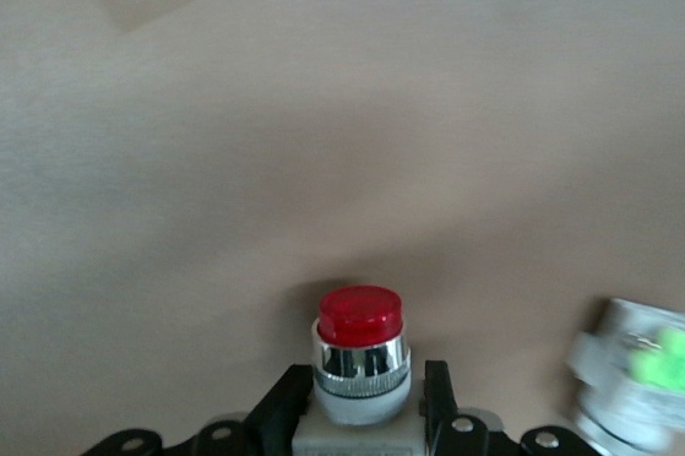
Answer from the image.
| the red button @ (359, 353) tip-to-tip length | 4 cm |
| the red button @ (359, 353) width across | 3 cm |
